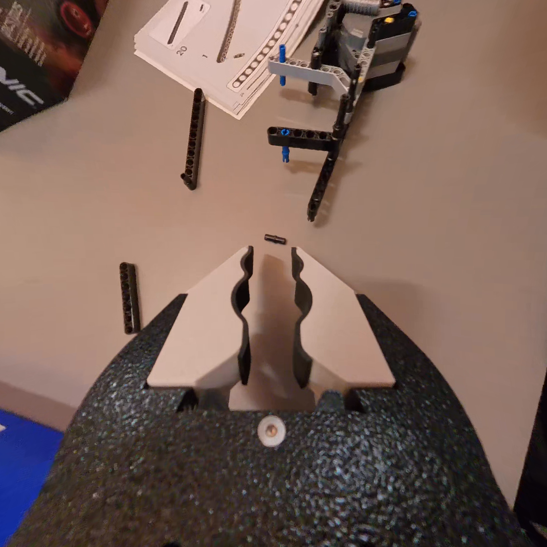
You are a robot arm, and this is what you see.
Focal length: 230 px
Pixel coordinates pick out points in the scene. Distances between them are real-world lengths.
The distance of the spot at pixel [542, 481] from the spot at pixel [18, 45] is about 50.6 centimetres.
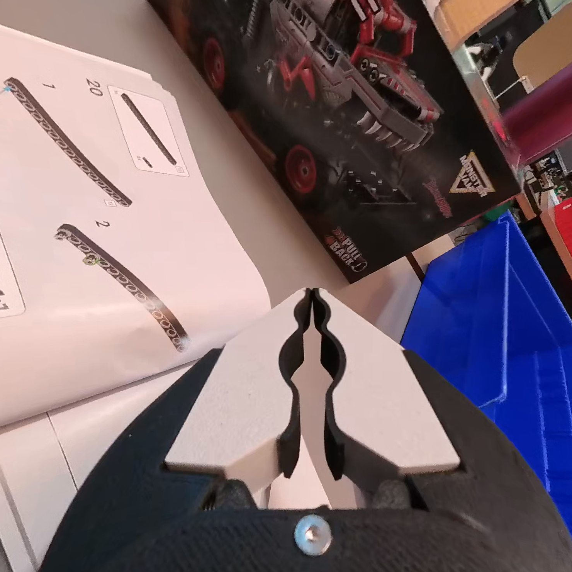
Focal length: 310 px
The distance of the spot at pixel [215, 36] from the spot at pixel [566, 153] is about 250.2 centimetres.
